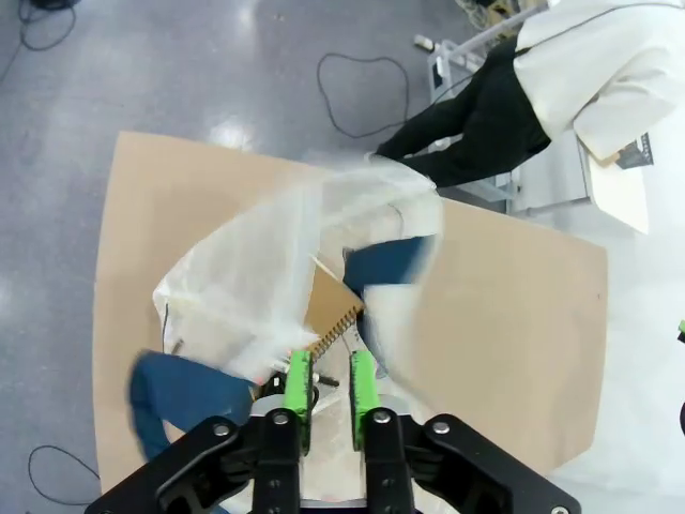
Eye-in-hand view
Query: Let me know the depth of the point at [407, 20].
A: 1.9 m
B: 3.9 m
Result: A
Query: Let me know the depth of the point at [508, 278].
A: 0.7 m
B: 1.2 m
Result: A
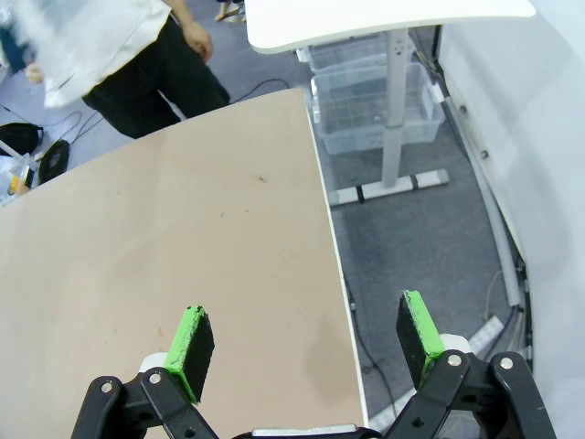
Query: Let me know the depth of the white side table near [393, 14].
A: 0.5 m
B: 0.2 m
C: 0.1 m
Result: A
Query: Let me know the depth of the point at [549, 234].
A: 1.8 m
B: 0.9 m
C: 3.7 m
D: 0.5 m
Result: B
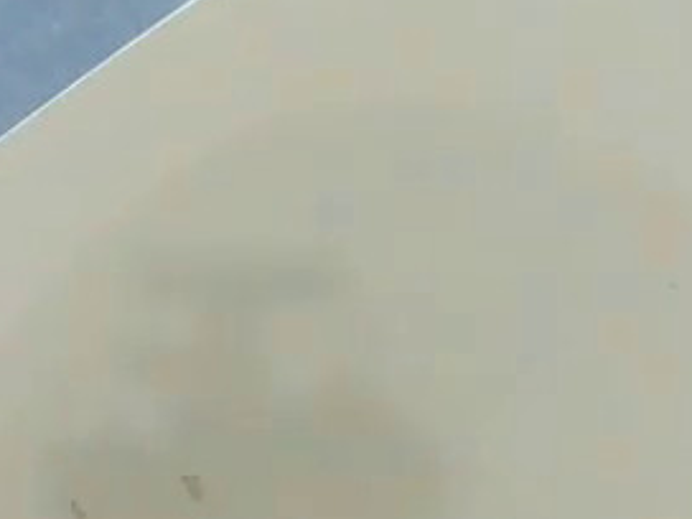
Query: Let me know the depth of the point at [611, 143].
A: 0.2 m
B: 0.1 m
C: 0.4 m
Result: C
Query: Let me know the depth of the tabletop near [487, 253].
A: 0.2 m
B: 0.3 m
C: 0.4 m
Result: C
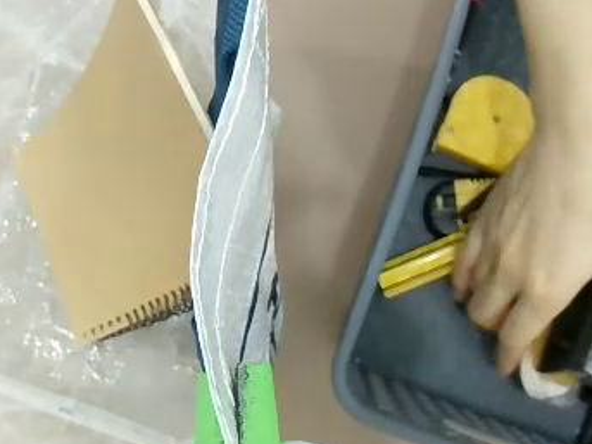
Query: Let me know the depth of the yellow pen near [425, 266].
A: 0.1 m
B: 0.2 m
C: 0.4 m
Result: C
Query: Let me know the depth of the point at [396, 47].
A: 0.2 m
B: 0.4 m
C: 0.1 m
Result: B
